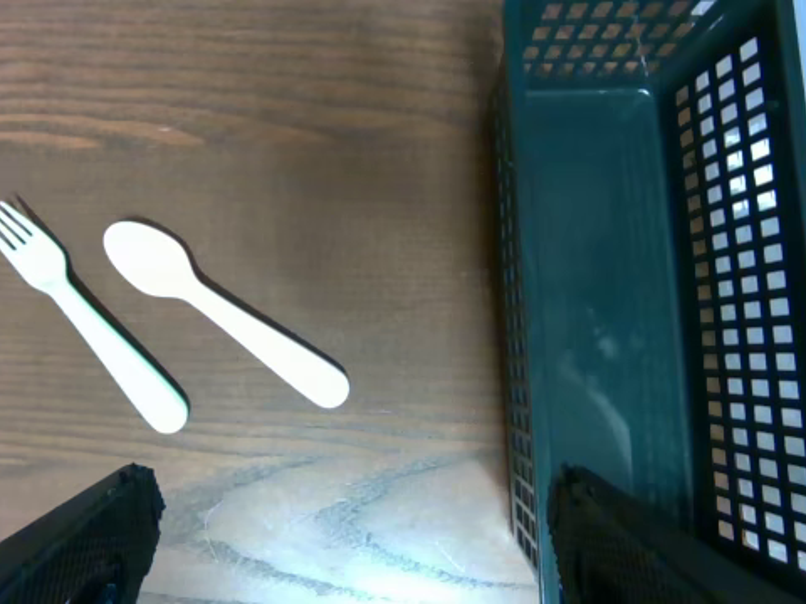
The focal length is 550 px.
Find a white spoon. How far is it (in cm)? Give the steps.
Pixel: (148, 254)
Edges: (106, 230), (348, 391)
Span in pixels = √((348 - 106)² + (391 - 230)²) = 291 px
Real span ≈ 16.5 cm
Distance = focal length × real span / span in pixels = 550 × 16.5 / 291 = 31.2 cm
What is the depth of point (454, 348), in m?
0.31
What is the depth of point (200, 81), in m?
0.32
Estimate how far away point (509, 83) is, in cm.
24.0
